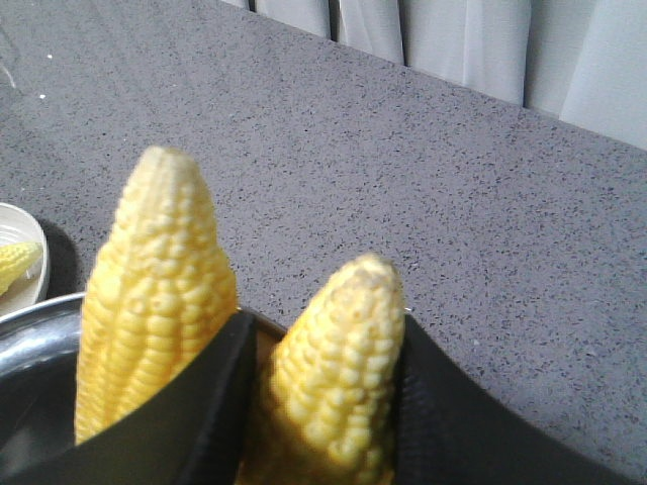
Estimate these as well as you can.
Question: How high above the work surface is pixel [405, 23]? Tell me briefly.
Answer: It's 30 millimetres up.

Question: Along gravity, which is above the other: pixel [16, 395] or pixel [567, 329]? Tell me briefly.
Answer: It's pixel [16, 395].

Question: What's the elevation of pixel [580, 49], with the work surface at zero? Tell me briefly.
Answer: It's 55 millimetres up.

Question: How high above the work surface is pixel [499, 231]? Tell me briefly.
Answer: It's 0 millimetres up.

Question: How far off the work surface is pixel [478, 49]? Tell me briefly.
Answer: Its height is 44 millimetres.

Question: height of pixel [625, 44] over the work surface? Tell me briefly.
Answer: Its height is 75 millimetres.

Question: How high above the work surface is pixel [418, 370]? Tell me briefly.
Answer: Its height is 198 millimetres.

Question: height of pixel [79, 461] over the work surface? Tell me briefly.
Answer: Its height is 219 millimetres.

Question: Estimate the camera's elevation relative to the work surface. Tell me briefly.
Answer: It's 285 millimetres up.

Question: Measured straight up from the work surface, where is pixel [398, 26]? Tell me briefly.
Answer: It's 34 millimetres up.

